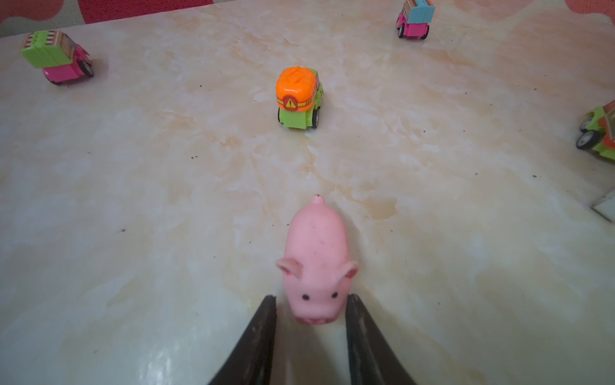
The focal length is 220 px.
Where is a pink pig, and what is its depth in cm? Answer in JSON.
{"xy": [319, 269], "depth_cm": 8.6}
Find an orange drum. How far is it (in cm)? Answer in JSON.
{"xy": [295, 87], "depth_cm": 13.9}
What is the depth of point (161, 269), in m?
0.110
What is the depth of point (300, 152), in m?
0.156
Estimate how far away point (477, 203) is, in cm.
13.3
